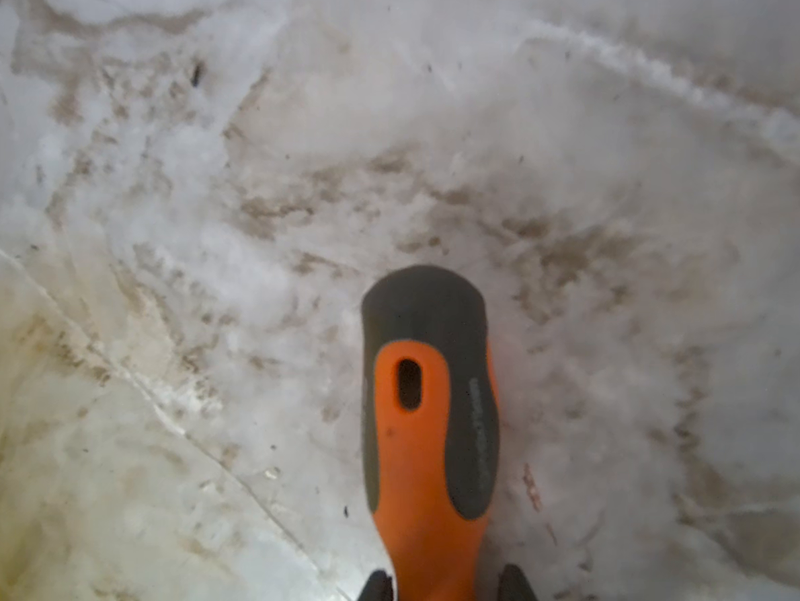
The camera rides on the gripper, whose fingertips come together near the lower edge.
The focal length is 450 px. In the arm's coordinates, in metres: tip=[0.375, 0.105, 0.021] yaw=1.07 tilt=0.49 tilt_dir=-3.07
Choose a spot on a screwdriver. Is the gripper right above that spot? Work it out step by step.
Screwdriver: at (431, 428)
Going straight down, the gripper lands at: (440, 592)
Gap right in the picture ≈ 0.004 m
Gap up in the picture ≈ 0.038 m
Picture right, in the arm's axes = (cos(yaw), sin(yaw)) = (cos(1.07), sin(1.07)) = (0.480, 0.877)
Picture up, in the arm's axes = (-sin(yaw), cos(yaw)) = (-0.877, 0.480)
Move = gap right × picture right + gap up × picture up = 0.004 × (0.480, 0.877) + 0.038 × (-0.877, 0.480) = (-0.031, 0.022) m
Target = tip + move = (0.375, 0.105) + (-0.031, 0.022) = (0.344, 0.127) m
Distance to move = √((-0.031)² + 0.022²) = 0.038 m
Lined up (within 0.02 m)? 0.038 ≥ 0.02, so no
